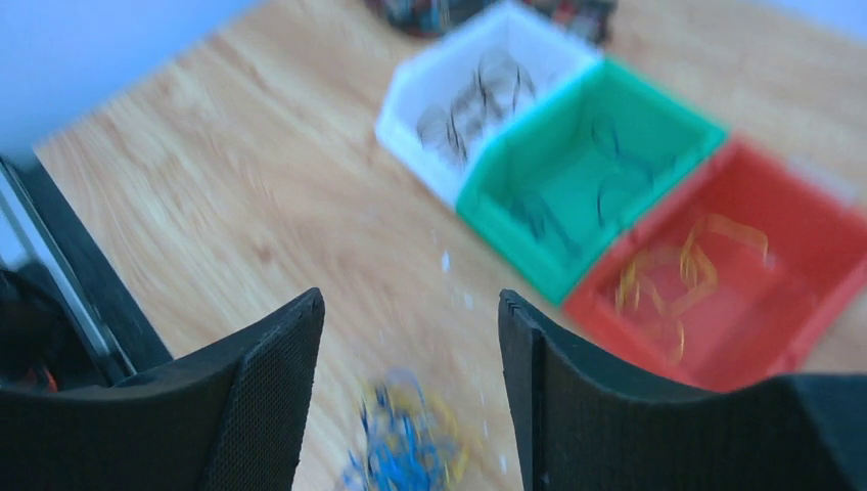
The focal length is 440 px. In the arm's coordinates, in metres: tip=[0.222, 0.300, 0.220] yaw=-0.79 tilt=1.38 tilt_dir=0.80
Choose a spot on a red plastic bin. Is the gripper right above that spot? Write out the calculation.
Red plastic bin: at (778, 288)
Going straight down, the gripper lands at: (451, 406)
Error right in the picture ≈ 0.263 m
Error up in the picture ≈ 0.083 m
Picture right, in the arm's axes = (cos(yaw), sin(yaw)) = (cos(-0.79), sin(-0.79)) = (0.704, -0.710)
Picture up, in the arm's axes = (-sin(yaw), cos(yaw)) = (0.710, 0.704)
Move = error right * picture right + error up * picture up = 0.263 * (0.704, -0.710) + 0.083 * (0.710, 0.704) = (0.244, -0.128) m
Target = tip + move = (0.222, 0.300) + (0.244, -0.128) = (0.466, 0.172) m
Distance to move = sqrt(0.244^2 + (-0.128)^2) = 0.276 m
Lined up (within 0.02 m)? 0.276 >= 0.02, so no
